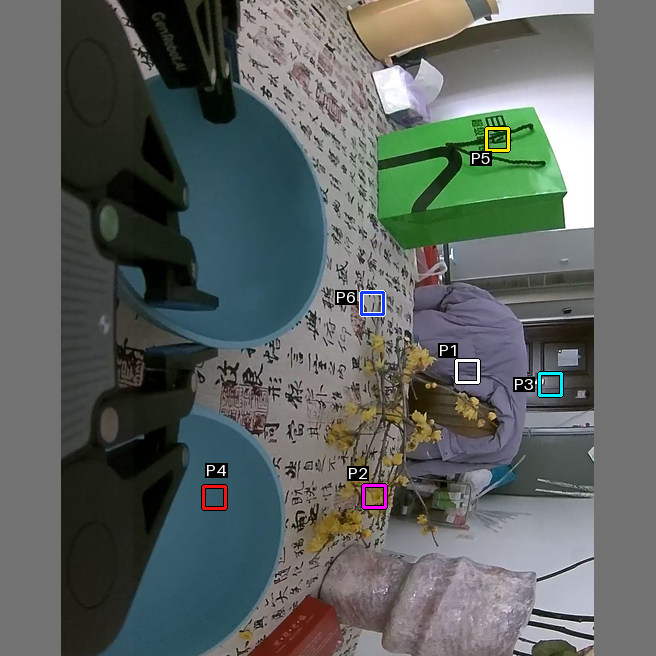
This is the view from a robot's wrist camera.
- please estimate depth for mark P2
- About 333 millimetres.
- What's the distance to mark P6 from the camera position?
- About 460 millimetres.
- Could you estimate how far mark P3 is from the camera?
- About 4013 millimetres.
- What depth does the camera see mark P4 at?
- About 188 millimetres.
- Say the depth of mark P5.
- About 415 millimetres.
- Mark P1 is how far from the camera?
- About 1028 millimetres.
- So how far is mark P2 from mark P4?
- About 202 millimetres.
